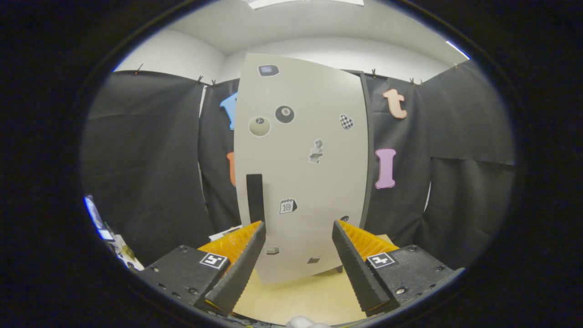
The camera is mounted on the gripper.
The estimated depth of the surface at (340, 107) from the camera is 344 mm.
The distance from the camera to the surface at (402, 225) comes out to 926 mm.
The camera sees the surface at (367, 194) at a depth of 418 mm.
The distance from the camera to the surface at (191, 149) comes out to 920 mm.
The range from the camera to the surface at (410, 118) is 827 mm.
In this image, the depth of the surface at (383, 148) is roughly 895 mm.
Looking through the camera, the surface at (384, 134) is about 885 mm away.
